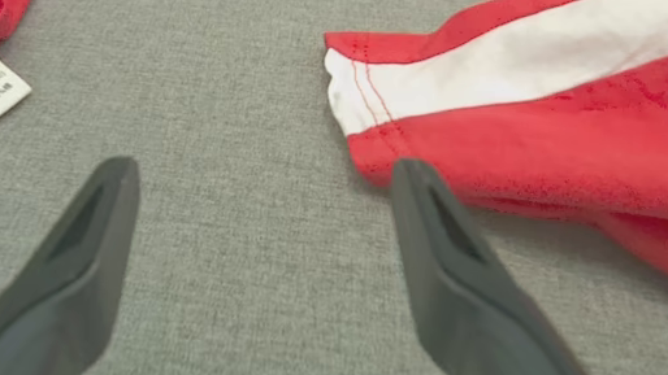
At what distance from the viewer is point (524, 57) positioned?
210 mm

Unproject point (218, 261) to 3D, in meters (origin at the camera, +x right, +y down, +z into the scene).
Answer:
(-0.032, 0.021, 0.176)

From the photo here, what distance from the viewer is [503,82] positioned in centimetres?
21.0

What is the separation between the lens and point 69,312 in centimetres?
7.7

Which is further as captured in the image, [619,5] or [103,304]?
[619,5]

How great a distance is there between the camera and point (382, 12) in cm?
27.0

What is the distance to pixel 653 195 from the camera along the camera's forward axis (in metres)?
0.176

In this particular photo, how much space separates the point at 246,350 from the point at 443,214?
0.082m

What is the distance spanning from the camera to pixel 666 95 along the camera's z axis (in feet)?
0.654

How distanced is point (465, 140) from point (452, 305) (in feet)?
0.366

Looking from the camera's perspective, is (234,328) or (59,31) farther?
(59,31)

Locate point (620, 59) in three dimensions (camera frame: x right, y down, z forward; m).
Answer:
(0.086, -0.039, 0.203)

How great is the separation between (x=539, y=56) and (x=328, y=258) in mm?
94

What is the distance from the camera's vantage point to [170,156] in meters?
0.198

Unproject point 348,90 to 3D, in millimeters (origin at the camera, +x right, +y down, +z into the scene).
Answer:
(5, -32, 214)

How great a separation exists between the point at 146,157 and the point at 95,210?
10.9 cm

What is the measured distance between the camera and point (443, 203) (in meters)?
0.099

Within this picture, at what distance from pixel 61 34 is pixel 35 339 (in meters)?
0.192

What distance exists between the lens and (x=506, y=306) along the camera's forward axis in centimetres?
8.3

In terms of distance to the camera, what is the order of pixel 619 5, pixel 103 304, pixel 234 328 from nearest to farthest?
pixel 103 304, pixel 234 328, pixel 619 5

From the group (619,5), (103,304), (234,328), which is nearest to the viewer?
(103,304)

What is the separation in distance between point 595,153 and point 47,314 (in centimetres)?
15.4
